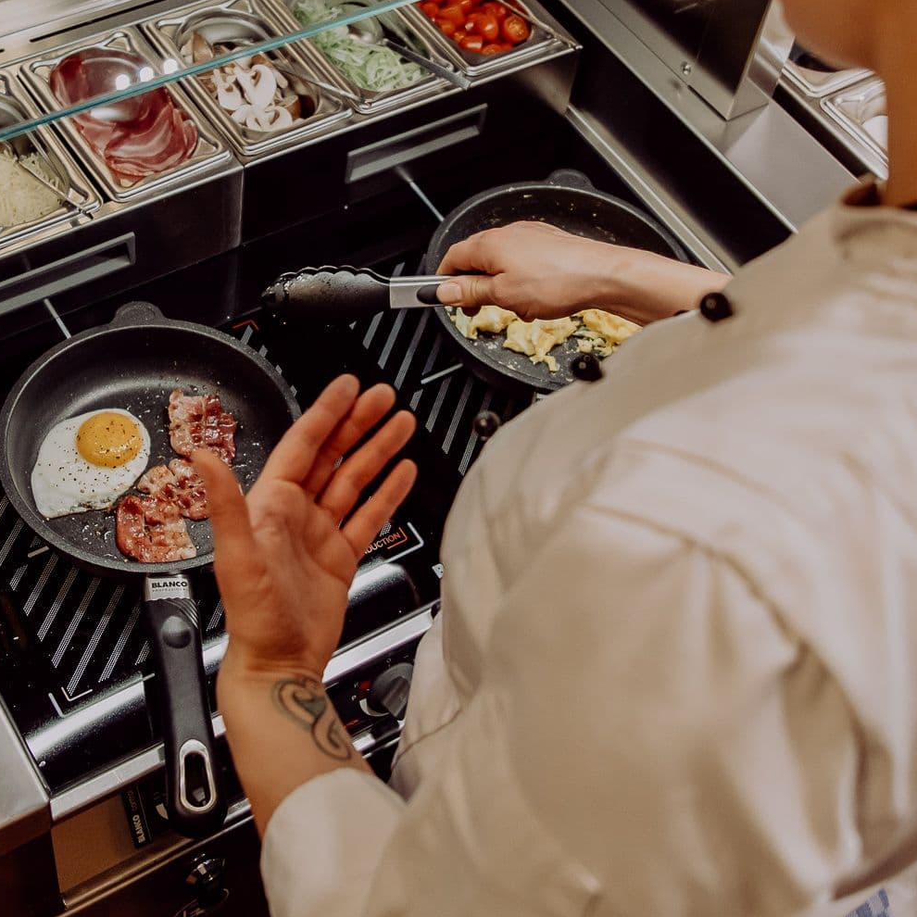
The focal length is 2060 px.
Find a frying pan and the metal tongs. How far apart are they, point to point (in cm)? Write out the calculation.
Frying pan: pixel (88, 534), depth: about 144.1 cm
Metal tongs: pixel (346, 293), depth: about 145.4 cm
Gap across the image: about 24.7 cm
Depth gap = 145.4 - 144.1 = 1.3 cm
Straight-line distance = sqrt(gap across the image^2 + depth gap^2) = sqrt(24.7^2 + 1.3^2) = 24.7 cm
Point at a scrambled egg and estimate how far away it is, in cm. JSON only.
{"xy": [548, 331], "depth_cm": 160.2}
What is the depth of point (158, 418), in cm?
152.2
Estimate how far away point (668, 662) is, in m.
0.903
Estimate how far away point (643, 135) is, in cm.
172.9
